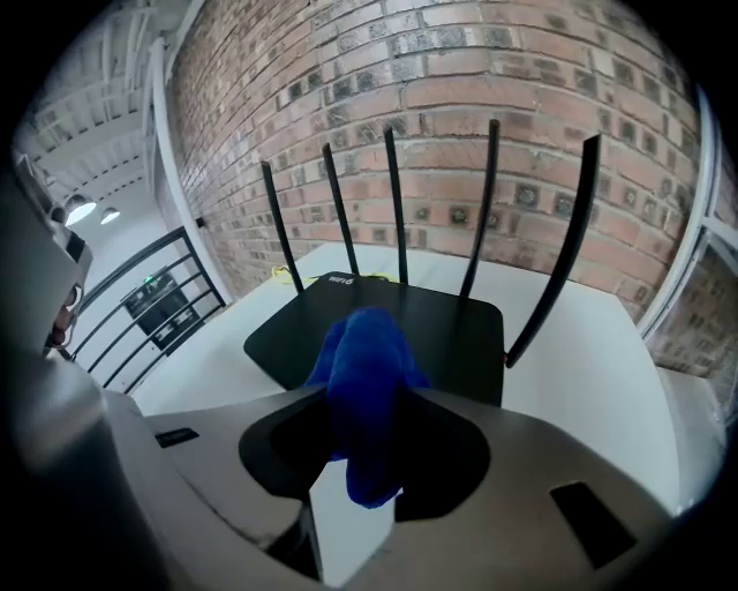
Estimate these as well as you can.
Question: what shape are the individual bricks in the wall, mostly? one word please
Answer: rectangular

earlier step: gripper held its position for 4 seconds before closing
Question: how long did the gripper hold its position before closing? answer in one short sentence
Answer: it held its position for 4 seconds.

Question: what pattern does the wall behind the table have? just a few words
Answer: reddish brick with pale mortar lines

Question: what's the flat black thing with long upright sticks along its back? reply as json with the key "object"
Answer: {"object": "wi-fi router"}

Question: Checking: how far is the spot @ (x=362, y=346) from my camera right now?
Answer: About 9.3 cm

